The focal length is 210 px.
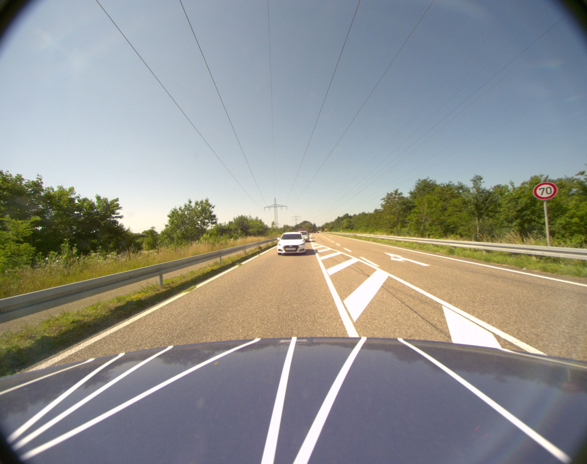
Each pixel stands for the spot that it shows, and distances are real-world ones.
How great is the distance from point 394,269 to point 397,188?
3519cm

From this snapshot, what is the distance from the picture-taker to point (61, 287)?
258 inches

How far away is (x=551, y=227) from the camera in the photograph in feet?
44.7

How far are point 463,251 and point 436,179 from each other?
3783cm

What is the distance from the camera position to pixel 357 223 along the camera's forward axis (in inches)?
2837

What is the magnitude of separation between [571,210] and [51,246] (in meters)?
32.6

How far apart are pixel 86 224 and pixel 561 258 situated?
25.6 m

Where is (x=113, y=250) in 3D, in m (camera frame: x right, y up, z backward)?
(-16.11, -1.42, -18.31)

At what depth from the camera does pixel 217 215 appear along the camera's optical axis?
32.8 m

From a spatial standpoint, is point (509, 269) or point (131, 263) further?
point (131, 263)

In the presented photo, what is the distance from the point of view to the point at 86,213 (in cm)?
1573

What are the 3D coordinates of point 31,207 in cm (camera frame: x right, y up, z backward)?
(-1563, 157, -1222)

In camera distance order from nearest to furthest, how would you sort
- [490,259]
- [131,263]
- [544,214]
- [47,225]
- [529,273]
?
[529,273]
[490,259]
[131,263]
[47,225]
[544,214]

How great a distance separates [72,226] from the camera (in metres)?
14.4

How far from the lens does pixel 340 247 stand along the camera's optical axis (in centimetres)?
1882

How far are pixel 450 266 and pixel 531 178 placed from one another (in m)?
14.1

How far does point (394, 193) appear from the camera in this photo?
39.2 metres

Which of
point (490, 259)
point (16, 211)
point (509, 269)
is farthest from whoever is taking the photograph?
point (16, 211)

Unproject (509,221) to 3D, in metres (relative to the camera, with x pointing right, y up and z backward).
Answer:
(16.04, 0.95, -15.37)

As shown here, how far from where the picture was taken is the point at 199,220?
31.6m

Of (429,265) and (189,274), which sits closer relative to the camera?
(429,265)

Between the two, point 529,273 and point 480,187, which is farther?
point 480,187

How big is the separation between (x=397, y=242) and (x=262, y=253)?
1238 cm
